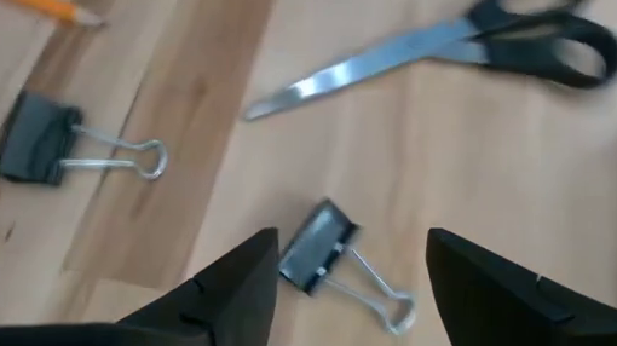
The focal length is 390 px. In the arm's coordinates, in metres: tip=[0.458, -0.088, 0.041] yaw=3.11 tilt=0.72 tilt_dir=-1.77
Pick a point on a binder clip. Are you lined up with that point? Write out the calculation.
Binder clip: at (322, 242)
Spot straight below the gripper: (331, 263)
Gap right in the picture: about -0.003 m
Gap up in the picture: about 0.008 m
Picture right, in the arm's axes = (cos(yaw), sin(yaw)) = (cos(3.11), sin(3.11)) = (-1.000, 0.032)
Picture up, in the arm's axes = (-sin(yaw), cos(yaw)) = (-0.032, -1.000)
Move = gap right * picture right + gap up * picture up = -0.003 * (-1.000, 0.032) + 0.008 * (-0.032, -1.000) = (0.003, -0.008) m
Goal = tip + move = (0.458, -0.088) + (0.003, -0.008) = (0.461, -0.096) m
Length of the move = sqrt(0.003^2 + (-0.008)^2) = 0.009 m
Lined up (within 0.02 m)? 0.009 < 0.02, so yes
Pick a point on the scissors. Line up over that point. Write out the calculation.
Scissors: at (465, 39)
Spot straight below the gripper: (331, 263)
Gap right in the picture: about 0.069 m
Gap up in the picture: about 0.111 m
Picture right, in the arm's axes = (cos(yaw), sin(yaw)) = (cos(3.11), sin(3.11)) = (-1.000, 0.032)
Picture up, in the arm's axes = (-sin(yaw), cos(yaw)) = (-0.032, -1.000)
Move = gap right * picture right + gap up * picture up = 0.069 * (-1.000, 0.032) + 0.111 * (-0.032, -1.000) = (-0.073, -0.109) m
Goal = tip + move = (0.458, -0.088) + (-0.073, -0.109) = (0.385, -0.197) m
Length of the move = sqrt((-0.073)^2 + (-0.109)^2) = 0.131 m
Lined up before moving (within 0.02 m)? 0.131 >= 0.02, so no
